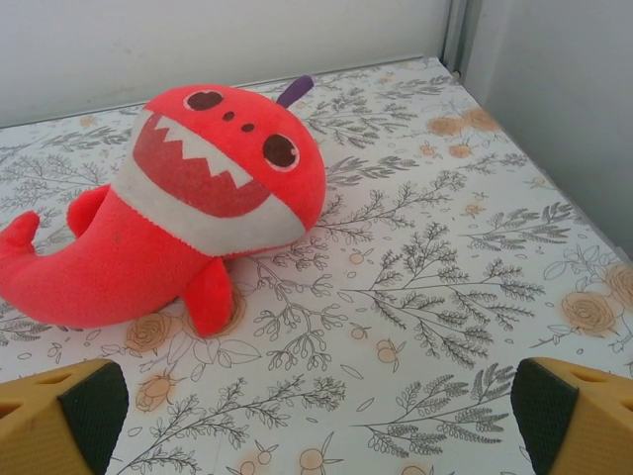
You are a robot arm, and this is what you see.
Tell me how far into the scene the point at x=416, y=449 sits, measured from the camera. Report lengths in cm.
That's 18.5 centimetres.
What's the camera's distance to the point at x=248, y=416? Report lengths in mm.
Maybe 200 millimetres.
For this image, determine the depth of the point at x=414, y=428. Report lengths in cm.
Close to 19.1 centimetres.
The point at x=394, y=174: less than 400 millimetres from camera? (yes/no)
yes
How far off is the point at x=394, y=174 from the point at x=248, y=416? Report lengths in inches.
About 8.2 inches, straight-line.
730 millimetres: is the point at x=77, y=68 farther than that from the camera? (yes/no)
no
